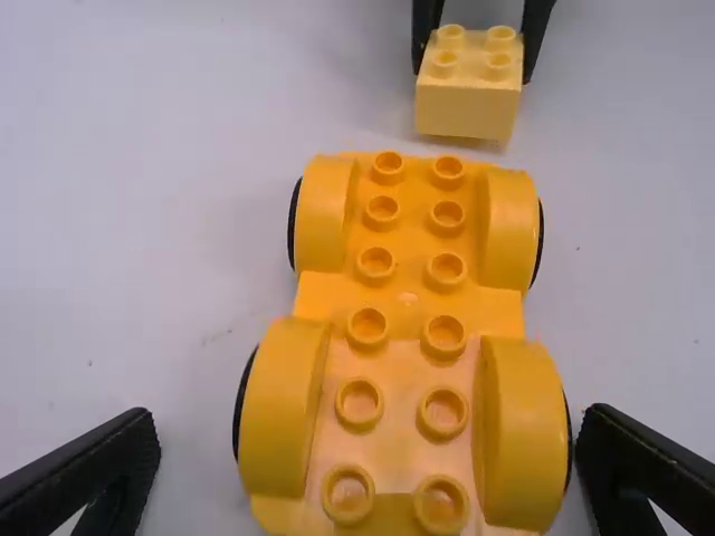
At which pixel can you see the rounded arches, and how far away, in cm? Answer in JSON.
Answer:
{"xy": [523, 430], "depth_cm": 7.1}

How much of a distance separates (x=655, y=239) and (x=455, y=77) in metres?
0.080

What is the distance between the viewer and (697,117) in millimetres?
164

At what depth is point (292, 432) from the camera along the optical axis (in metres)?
0.074

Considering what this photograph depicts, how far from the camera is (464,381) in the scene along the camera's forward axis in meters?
0.085

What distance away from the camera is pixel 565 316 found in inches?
4.68

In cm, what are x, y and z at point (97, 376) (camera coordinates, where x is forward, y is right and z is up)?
(11.0, -6.8, -2.7)

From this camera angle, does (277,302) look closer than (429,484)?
No

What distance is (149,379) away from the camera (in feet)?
0.358

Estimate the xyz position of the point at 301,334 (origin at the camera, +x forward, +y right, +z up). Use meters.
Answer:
(0.083, -0.013, -0.012)

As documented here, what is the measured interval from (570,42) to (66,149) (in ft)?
0.683

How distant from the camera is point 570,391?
108 millimetres

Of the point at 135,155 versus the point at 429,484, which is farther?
the point at 135,155

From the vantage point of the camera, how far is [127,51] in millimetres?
186

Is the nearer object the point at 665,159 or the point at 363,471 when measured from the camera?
the point at 363,471

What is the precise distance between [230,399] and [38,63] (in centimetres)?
17.5

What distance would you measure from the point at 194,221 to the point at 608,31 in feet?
0.644

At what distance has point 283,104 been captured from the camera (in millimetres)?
167
